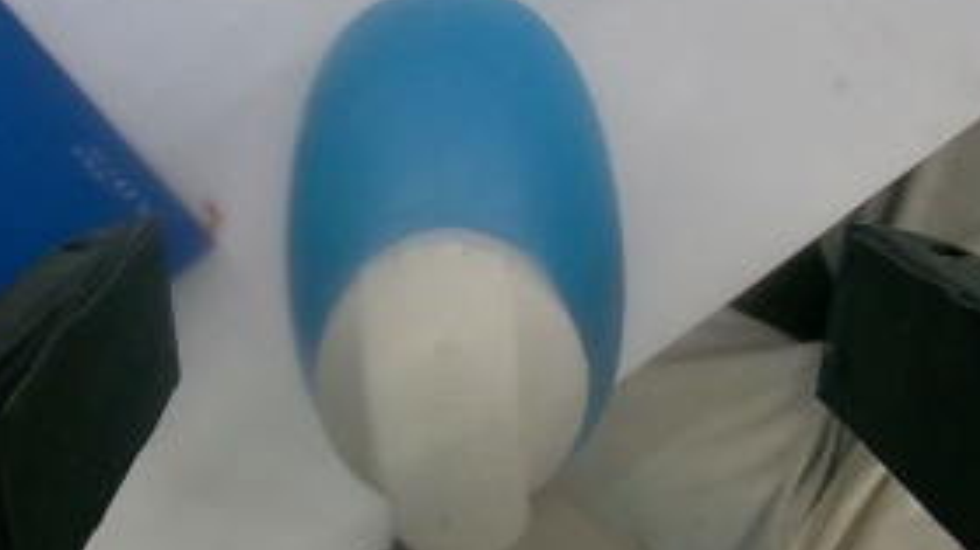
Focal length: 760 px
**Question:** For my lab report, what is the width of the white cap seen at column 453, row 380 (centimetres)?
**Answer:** about 3.1 cm

